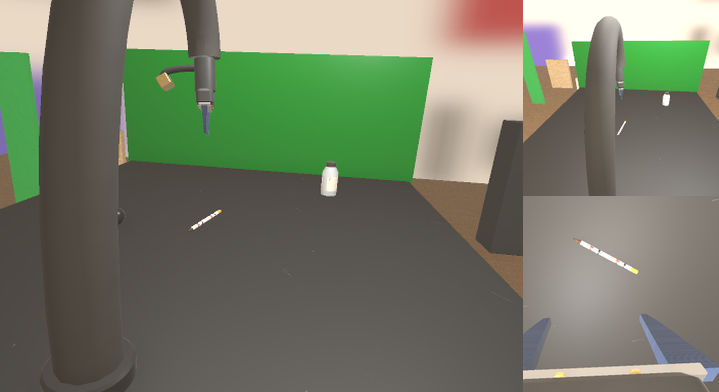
### Is the surface at (557, 325) located more distant from the camera compared to the surface at (542, 282)? Yes or no?
yes

### What's the as-the-crow-flies distance from the pencil at (607, 256) to the surface at (577, 220)? Answer in mm.
86 millimetres

### Guess how far the pencil at (607, 256) is from the lens. Answer in mm.
280 millimetres

